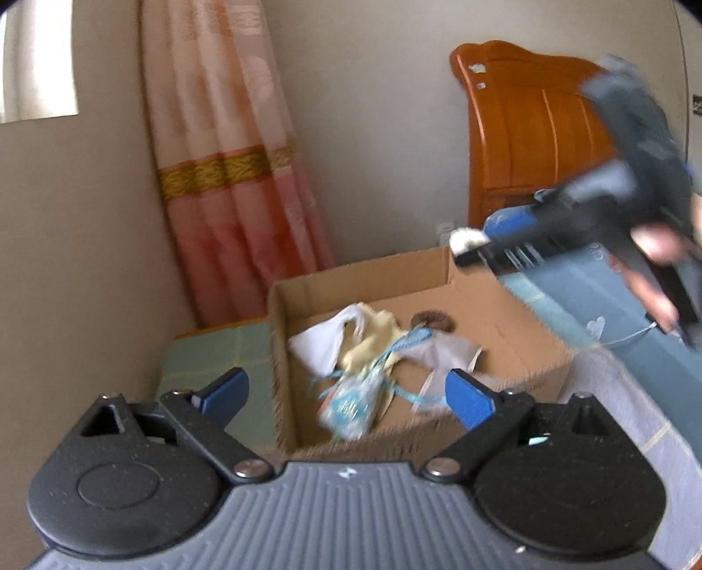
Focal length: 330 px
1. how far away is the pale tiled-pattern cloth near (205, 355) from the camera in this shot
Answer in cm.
40.9 cm
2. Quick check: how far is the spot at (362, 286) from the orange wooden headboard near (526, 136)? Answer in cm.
98.3 cm
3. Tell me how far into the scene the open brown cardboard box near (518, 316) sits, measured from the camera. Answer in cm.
31.3 cm
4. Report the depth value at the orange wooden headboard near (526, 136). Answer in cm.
94.7 cm
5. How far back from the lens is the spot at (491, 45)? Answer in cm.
84.0 cm
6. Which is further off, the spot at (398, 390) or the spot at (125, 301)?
the spot at (125, 301)
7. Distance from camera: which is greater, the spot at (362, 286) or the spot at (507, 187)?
the spot at (507, 187)
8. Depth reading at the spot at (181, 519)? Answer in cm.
4.1 cm
